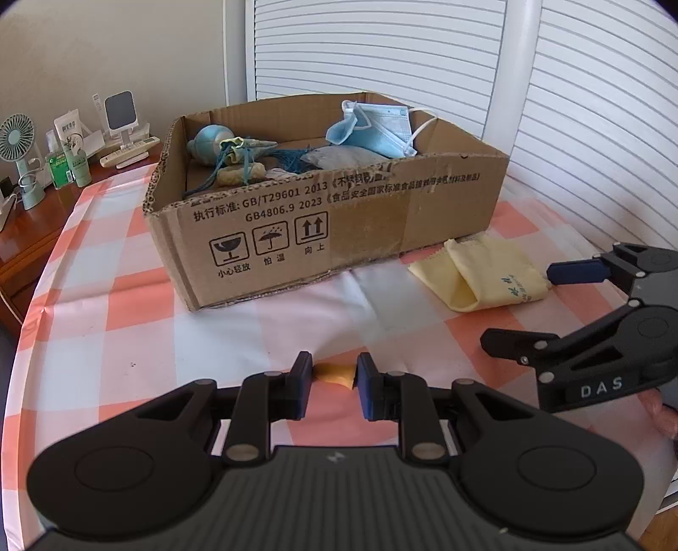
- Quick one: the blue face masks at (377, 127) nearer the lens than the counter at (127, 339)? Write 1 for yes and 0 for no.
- 0
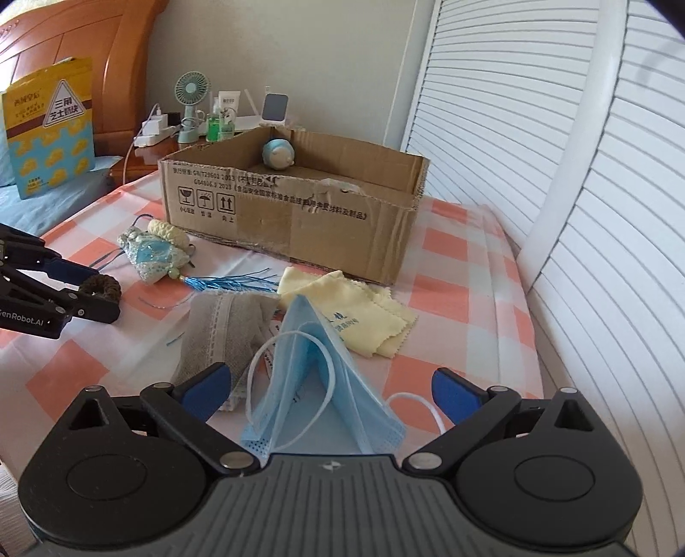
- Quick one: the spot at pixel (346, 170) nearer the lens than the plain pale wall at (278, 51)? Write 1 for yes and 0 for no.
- 1
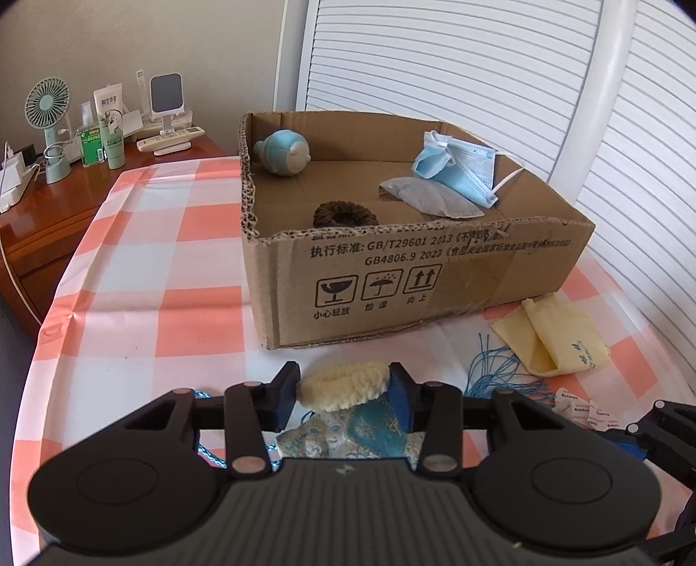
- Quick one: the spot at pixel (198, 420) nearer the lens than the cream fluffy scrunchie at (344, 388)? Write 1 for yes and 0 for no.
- 1
